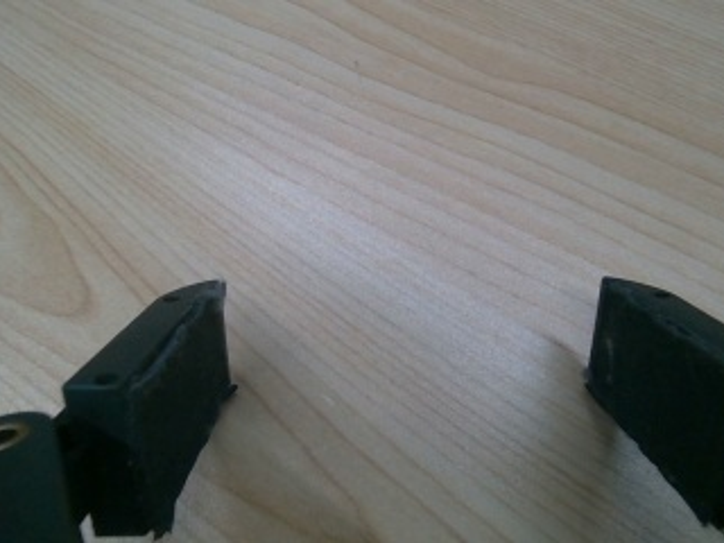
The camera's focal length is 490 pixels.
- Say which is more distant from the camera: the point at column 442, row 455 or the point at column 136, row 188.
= point at column 136, row 188
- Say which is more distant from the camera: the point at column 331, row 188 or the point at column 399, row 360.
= point at column 331, row 188
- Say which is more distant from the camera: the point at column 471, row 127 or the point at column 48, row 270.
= point at column 471, row 127
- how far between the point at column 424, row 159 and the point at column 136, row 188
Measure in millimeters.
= 80
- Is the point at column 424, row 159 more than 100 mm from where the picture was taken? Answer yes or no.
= yes
